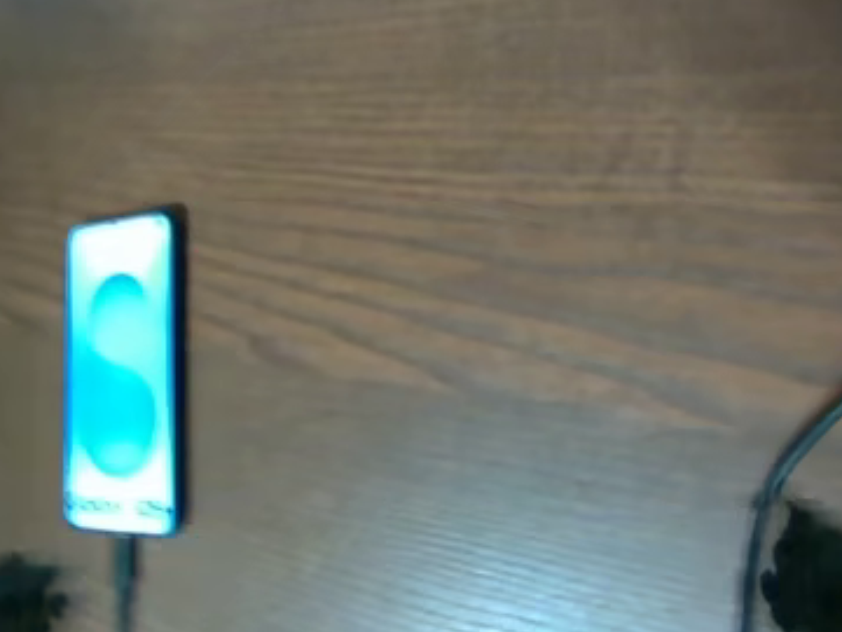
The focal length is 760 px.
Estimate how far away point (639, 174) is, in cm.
28.3
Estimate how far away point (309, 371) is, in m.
0.34
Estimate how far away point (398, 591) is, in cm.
31.3
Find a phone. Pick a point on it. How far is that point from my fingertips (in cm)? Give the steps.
Where the fingertips would meet: pixel (376, 598), depth ≈ 9.5 cm
Phone: pixel (129, 251), depth ≈ 38.5 cm
Ahead = object depth − fingertip depth = 38.5 − 9.5 = 29.0 cm
Right of the fingertips ≈ -12.6 cm
Down from the fingertips ≈ -6.9 cm
Distance = √(ahead² + right² + down²) = √(29.0² + (-12.6)² + (-6.9)²) = 32.4 cm
